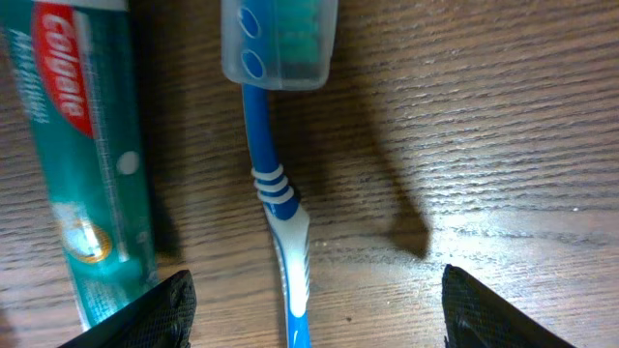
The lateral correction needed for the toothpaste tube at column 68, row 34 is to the left.
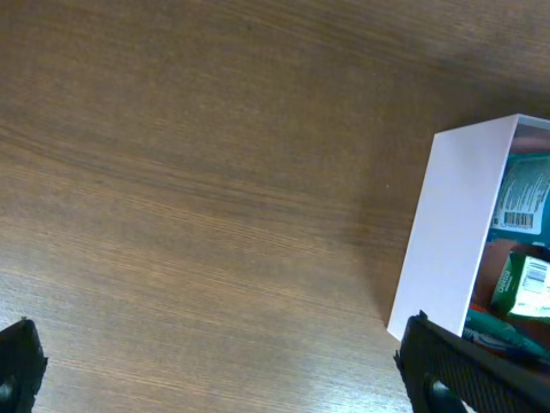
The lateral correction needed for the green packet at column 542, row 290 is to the right.
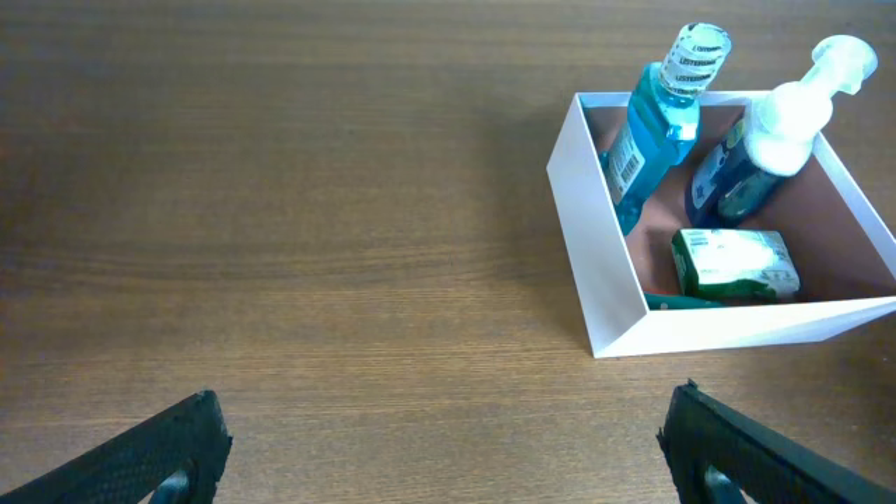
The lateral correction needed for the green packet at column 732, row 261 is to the right.
